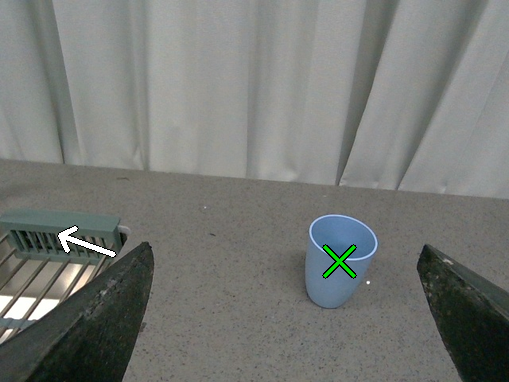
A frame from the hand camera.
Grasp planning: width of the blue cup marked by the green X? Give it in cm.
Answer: 7.2 cm
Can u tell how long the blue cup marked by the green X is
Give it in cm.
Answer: Around 11.8 cm, longest side.
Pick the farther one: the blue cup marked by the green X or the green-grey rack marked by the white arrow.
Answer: The green-grey rack is deeper.
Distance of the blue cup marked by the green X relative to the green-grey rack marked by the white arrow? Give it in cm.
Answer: About 42.7 cm, straight-line.
